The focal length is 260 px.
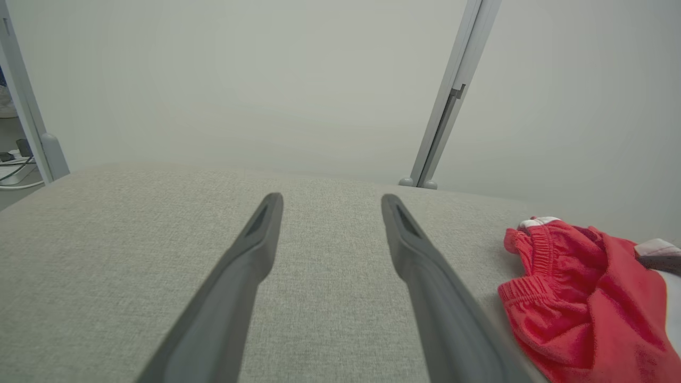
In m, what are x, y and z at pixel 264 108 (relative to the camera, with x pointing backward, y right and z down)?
(-0.620, -0.177, -0.180)

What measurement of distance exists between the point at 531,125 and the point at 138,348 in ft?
2.72

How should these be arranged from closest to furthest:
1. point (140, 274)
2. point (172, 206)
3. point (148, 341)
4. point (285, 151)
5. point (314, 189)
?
point (148, 341) < point (140, 274) < point (172, 206) < point (314, 189) < point (285, 151)

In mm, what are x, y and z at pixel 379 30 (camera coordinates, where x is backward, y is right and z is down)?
(-540, 86, -324)

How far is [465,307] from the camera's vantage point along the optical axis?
6.1cm

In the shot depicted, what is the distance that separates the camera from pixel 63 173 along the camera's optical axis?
69.7cm

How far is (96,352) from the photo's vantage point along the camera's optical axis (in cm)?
15.3

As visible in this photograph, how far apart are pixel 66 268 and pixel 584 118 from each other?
3.242 ft

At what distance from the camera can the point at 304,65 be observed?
573 mm

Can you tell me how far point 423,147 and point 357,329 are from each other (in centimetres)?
57.0

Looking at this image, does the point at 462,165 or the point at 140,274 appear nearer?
the point at 140,274

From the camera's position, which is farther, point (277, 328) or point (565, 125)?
point (565, 125)

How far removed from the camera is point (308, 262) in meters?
0.24

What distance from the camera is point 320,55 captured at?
0.56m

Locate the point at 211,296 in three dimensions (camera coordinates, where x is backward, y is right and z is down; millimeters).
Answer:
(-63, -31, 28)

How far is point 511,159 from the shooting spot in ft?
2.28

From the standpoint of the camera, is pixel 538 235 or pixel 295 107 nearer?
pixel 538 235

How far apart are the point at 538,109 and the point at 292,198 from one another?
0.66 metres

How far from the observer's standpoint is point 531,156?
691mm

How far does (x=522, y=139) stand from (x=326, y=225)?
25.38 inches

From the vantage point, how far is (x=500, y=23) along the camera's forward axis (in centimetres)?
53.2

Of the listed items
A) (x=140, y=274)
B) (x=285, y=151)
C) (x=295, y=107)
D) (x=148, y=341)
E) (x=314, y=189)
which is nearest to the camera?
(x=148, y=341)

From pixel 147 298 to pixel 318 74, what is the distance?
1.720ft
